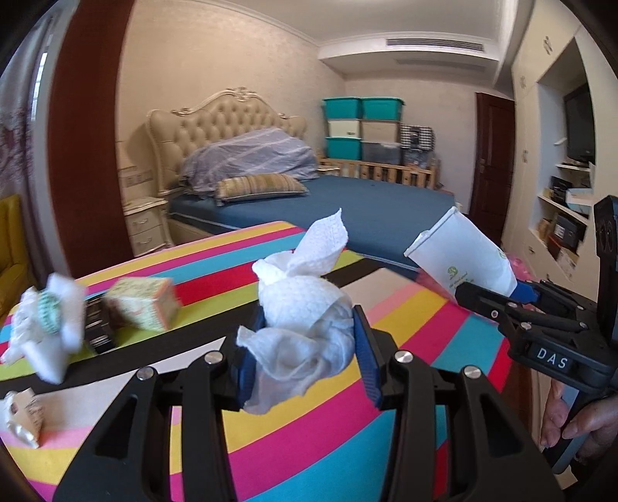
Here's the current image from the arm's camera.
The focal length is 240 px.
- Estimate the real-world distance between the surface at x=148, y=287 and the surface at x=462, y=192.
- 398.6 cm
- How far away does the small printed box at x=143, y=305 sit from the point where this was shot?
- 21.8 cm
- camera to the striped tablecloth at x=309, y=436 distance pls
- 14.3 cm
